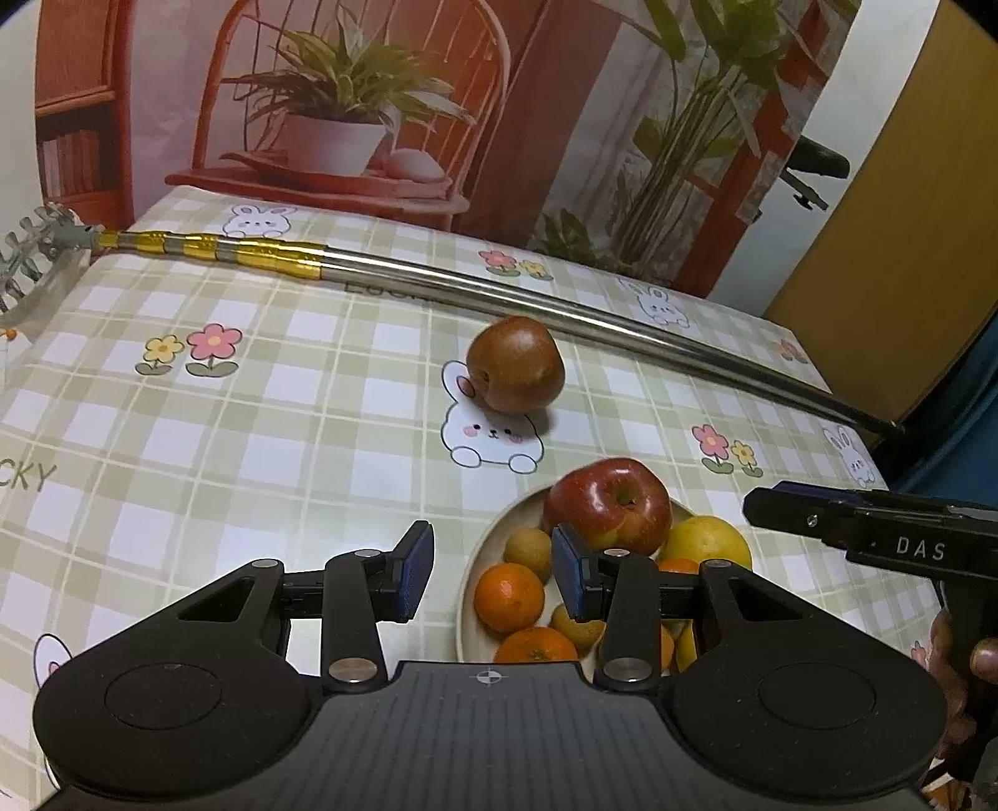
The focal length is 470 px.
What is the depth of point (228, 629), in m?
0.064
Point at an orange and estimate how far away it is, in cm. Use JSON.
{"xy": [507, 592], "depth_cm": 20.9}
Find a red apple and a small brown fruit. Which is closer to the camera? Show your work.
Red apple: pixel (615, 502), depth ≈ 23.1 cm
Small brown fruit: pixel (514, 359), depth ≈ 29.6 cm
Comparison: 23.1 < 29.6
Closer to the camera: red apple
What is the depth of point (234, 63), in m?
0.402
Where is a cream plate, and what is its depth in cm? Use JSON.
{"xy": [476, 643], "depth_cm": 21.0}
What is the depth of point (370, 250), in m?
0.422
